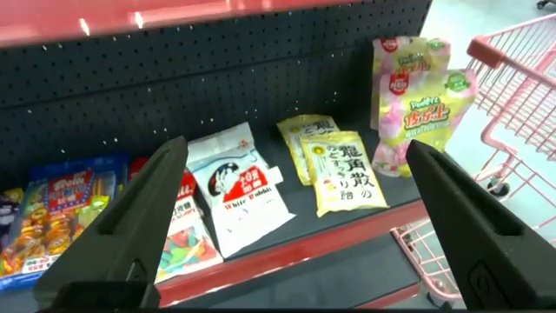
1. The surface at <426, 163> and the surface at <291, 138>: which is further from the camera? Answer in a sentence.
Between the surface at <291, 138> and the surface at <426, 163>, the one that lies farther from the camera is the surface at <291, 138>.
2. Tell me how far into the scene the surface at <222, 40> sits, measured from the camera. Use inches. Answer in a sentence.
Judging by eye, the surface at <222, 40> is 19.5 inches from the camera.
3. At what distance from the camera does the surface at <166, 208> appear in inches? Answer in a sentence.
Measured from the camera, the surface at <166, 208> is 4.1 inches away.
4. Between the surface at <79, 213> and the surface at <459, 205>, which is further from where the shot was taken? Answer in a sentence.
Seen from the camera, of the surface at <459, 205> and the surface at <79, 213> the further one is the surface at <79, 213>.
